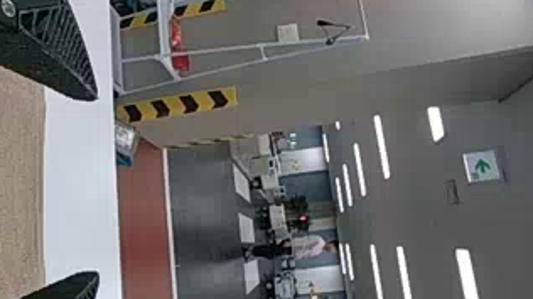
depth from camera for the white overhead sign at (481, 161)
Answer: 2.80 metres.
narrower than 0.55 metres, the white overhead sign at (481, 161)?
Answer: Yes.
